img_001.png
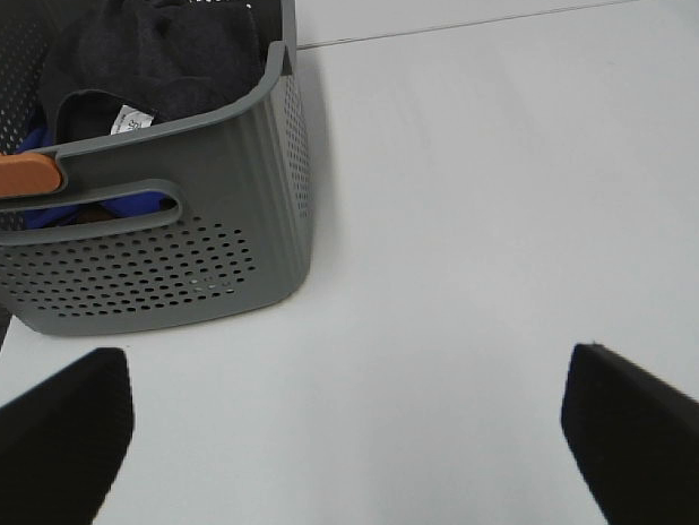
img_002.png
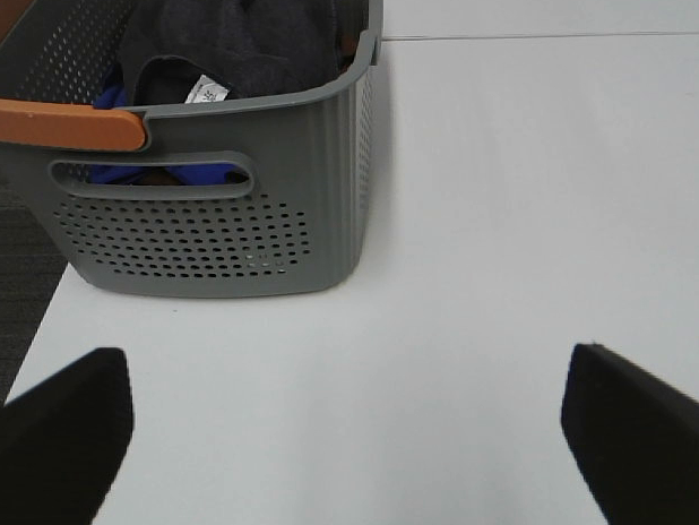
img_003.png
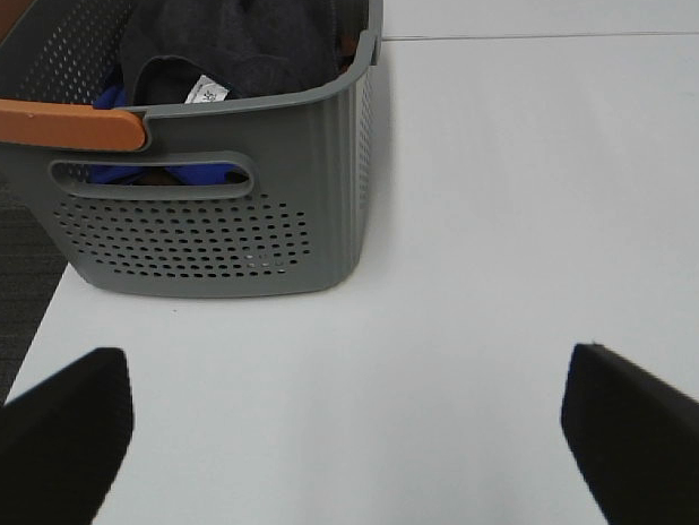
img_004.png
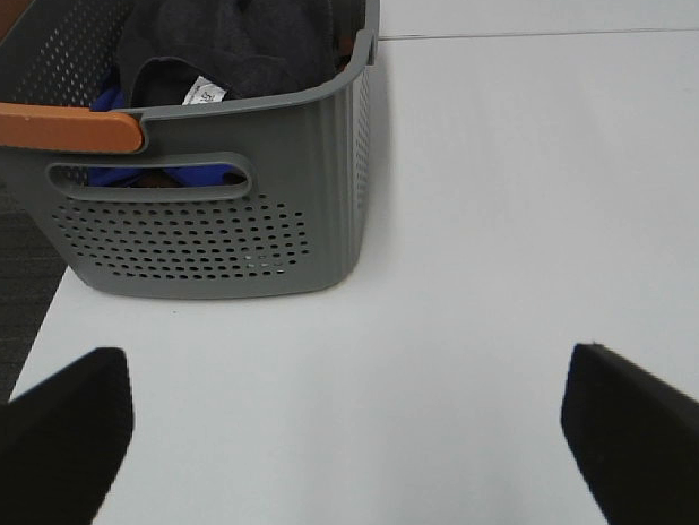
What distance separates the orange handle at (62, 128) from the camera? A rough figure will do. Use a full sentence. The orange handle at (62, 128) lies at roughly 294 millimeters from the camera.
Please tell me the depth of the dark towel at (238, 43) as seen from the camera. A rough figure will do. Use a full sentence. Relative to the camera, the dark towel at (238, 43) sits at a depth of 494 millimeters.
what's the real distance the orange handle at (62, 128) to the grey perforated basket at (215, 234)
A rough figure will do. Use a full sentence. distance from the orange handle at (62, 128) to the grey perforated basket at (215, 234) is roughly 114 millimeters
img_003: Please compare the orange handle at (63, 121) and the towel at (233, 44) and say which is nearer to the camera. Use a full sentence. Of the two, the orange handle at (63, 121) and the towel at (233, 44), the one nearest the camera is the orange handle.
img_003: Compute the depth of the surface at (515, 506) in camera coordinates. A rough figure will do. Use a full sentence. Judging by eye, the surface at (515, 506) is 342 millimeters from the camera.
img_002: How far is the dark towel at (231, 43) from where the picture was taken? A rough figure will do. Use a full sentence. The dark towel at (231, 43) sits 497 millimeters from the camera.
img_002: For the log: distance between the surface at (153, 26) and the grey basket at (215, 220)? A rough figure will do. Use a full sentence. The Euclidean distance from the surface at (153, 26) to the grey basket at (215, 220) measures 265 millimeters.
